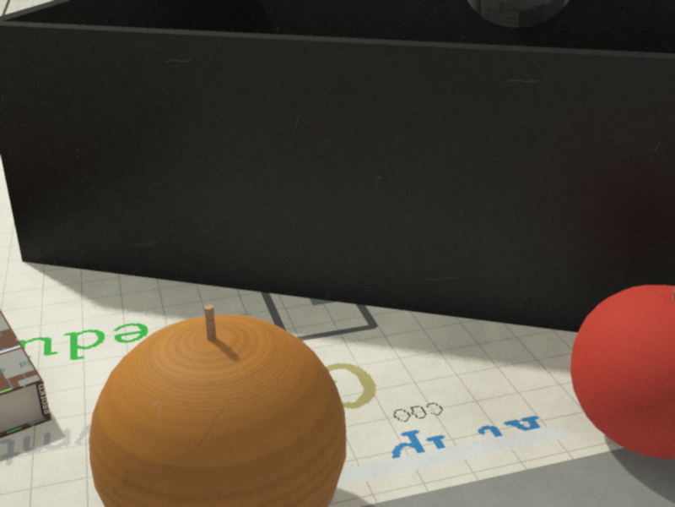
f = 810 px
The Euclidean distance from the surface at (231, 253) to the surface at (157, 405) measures 17.8 cm.
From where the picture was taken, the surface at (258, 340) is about 22.5 cm away.
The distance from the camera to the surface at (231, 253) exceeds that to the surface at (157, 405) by 17.4 cm.
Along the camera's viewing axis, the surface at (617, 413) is 26.2 cm out.
